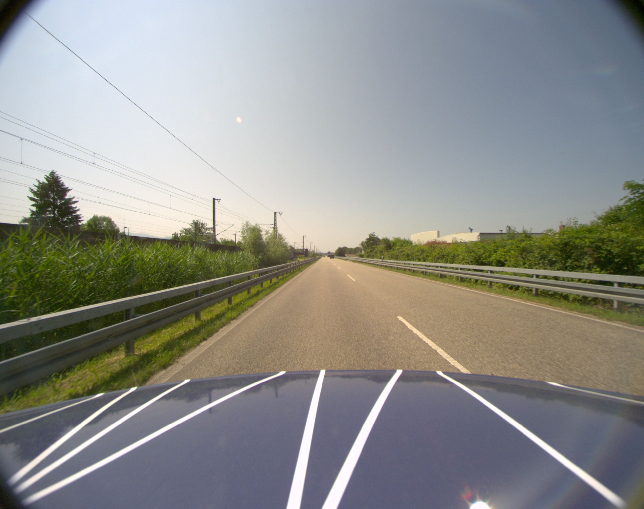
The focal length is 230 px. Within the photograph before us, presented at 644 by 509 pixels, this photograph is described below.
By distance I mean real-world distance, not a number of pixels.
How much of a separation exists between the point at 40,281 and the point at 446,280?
583 inches

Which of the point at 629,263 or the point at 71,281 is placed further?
the point at 629,263

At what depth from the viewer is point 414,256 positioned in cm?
2164

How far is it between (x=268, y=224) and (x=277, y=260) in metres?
26.4

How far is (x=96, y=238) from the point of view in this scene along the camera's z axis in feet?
32.6

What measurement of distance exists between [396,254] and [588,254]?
726 inches

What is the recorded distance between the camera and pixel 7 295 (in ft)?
11.9

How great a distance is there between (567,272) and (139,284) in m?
13.3

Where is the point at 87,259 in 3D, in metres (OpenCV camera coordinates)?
(-5.07, 0.05, 4.86)

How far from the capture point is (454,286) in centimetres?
1038

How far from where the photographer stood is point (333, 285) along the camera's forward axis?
12.2 meters

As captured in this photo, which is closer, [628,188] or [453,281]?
[628,188]

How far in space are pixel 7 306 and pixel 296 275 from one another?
15.4 meters

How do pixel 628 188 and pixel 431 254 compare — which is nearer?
pixel 628 188

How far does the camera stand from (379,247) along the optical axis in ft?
102

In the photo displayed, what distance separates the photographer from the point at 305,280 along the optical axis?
1503 cm

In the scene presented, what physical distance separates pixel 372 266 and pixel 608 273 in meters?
21.6

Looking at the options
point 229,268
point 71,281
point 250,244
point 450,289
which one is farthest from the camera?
point 250,244

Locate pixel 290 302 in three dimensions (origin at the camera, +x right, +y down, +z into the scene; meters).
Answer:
(-1.19, 1.64, 8.11)

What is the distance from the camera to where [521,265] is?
9.48 meters

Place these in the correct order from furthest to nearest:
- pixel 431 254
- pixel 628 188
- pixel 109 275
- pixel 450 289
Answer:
pixel 431 254 > pixel 450 289 > pixel 628 188 > pixel 109 275

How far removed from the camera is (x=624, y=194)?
6558 mm

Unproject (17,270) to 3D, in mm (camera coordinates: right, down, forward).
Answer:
(-5300, 229, 3916)
